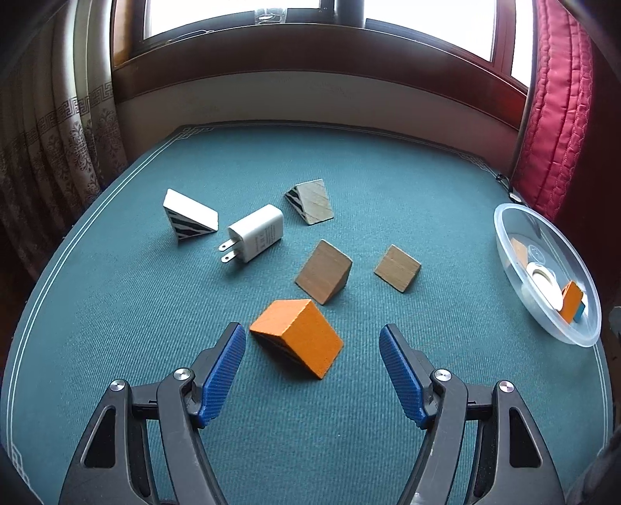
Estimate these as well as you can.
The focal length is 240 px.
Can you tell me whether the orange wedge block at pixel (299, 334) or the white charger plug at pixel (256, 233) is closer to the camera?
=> The orange wedge block.
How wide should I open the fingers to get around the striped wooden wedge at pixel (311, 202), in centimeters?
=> 4cm.
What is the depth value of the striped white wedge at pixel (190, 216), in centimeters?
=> 19cm.
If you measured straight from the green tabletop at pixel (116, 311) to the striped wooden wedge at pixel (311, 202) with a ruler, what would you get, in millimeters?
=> 205mm.
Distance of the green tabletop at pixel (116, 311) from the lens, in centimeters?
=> 15cm.
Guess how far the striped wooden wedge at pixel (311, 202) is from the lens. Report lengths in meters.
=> 0.23m.
